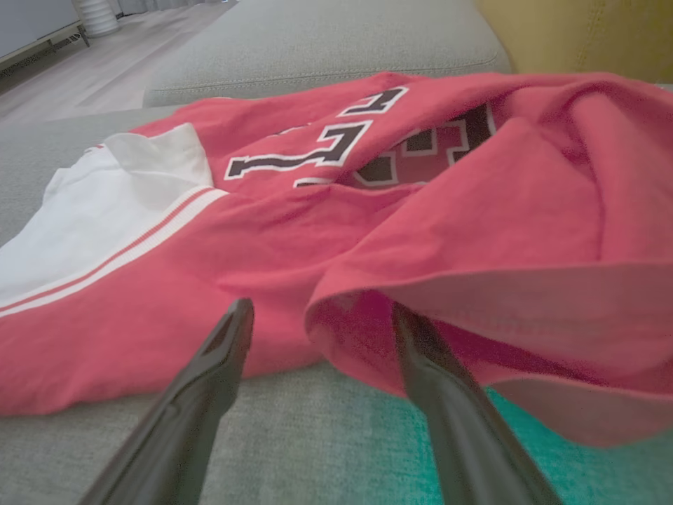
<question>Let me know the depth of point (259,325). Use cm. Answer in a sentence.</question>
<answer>Point (259,325) sits about 11.1 centimetres away.</answer>
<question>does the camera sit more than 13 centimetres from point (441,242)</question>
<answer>no</answer>
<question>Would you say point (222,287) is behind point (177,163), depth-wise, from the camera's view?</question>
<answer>no</answer>
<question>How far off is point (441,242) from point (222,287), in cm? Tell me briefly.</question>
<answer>Best guess: 7.6 centimetres.</answer>
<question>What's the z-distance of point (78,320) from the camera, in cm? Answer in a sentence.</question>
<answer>It's about 11.7 centimetres away.</answer>
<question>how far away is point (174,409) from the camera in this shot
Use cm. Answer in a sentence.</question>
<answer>That's 6.4 centimetres.</answer>
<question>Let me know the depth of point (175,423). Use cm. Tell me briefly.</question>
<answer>Looks like 6.2 centimetres.</answer>
